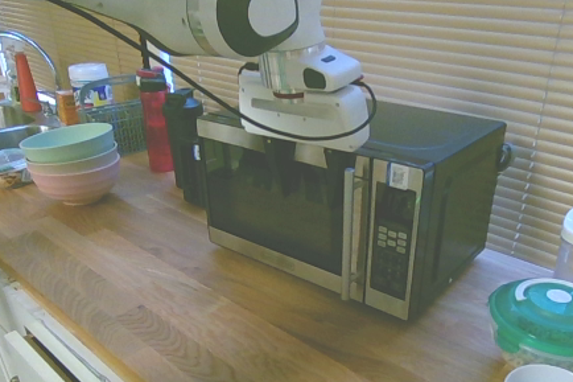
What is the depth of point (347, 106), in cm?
62.4
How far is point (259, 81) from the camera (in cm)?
69.8
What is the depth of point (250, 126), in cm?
75.2
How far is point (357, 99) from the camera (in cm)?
63.4
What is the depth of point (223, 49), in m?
0.557
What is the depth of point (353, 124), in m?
0.636
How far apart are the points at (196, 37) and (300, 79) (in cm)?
13.0
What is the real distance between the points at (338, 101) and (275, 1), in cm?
13.1
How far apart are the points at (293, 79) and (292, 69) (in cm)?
1.2
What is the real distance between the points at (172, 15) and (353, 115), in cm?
22.8
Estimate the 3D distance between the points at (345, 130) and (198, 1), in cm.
21.8
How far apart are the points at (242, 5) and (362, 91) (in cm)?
18.4
